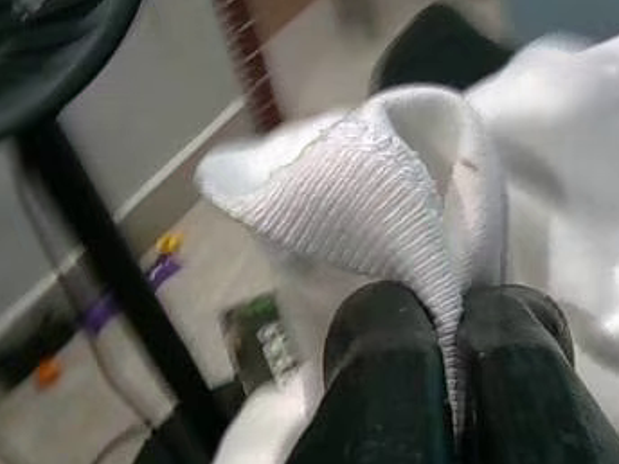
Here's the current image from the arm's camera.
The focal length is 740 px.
- What distance separates pixel (179, 392) from the camera? Tell me briefly.
- Close to 68.5 cm.
- Please report the distance between the lens and pixel (53, 159). Tell me briefly.
- I'd estimate 52.2 cm.
- Tell me the distance from the viewpoint to pixel (11, 24). Tell me briefly.
- I'd say 34.0 cm.
- Which is at less depth: pixel (36, 351) or pixel (288, 308)? Tell me briefly.
- Pixel (288, 308).
- Which of pixel (583, 295) and pixel (403, 360) is at the front, depth-wise? Tell me briefly.
- The closer one is pixel (403, 360).
